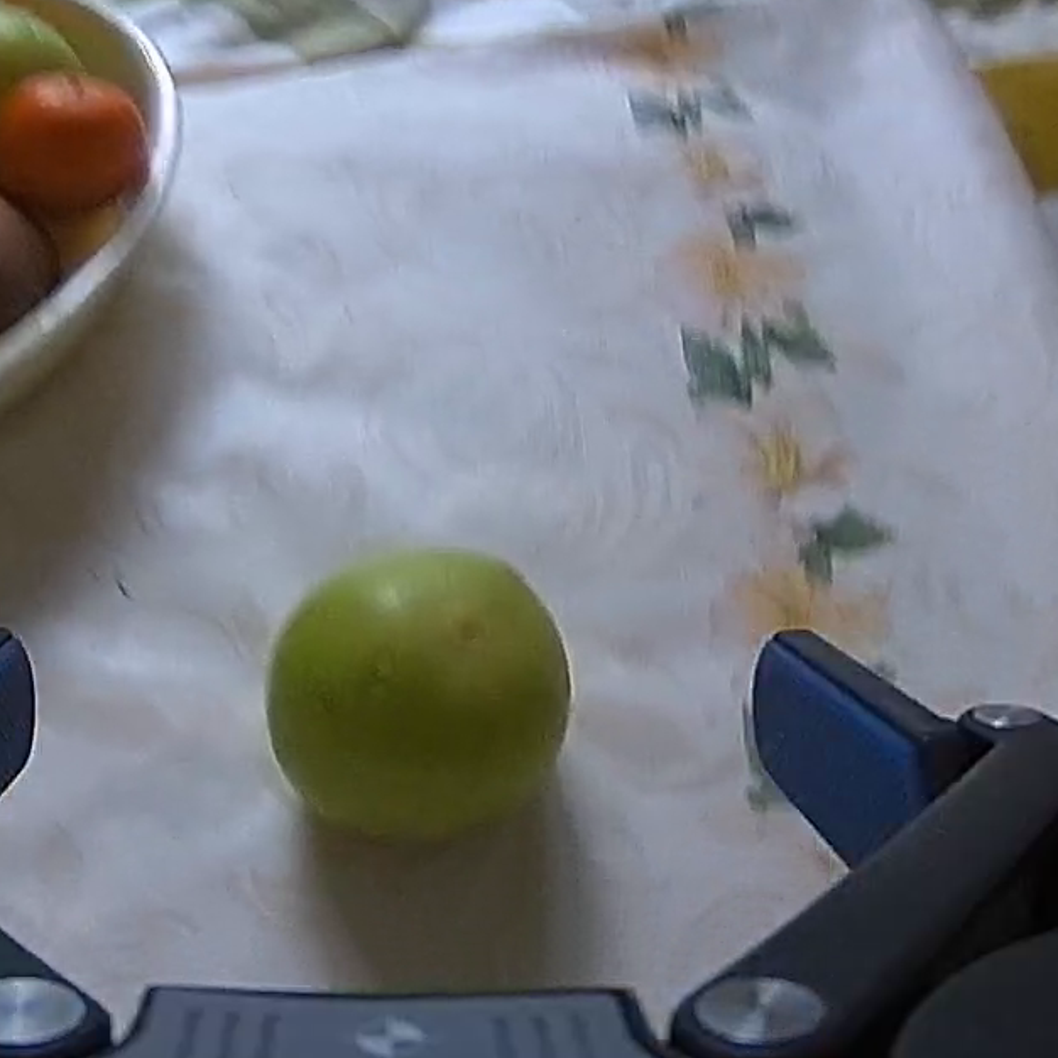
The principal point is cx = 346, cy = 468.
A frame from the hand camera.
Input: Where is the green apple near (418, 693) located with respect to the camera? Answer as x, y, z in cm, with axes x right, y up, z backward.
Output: (0.5, -5.2, -18.5)
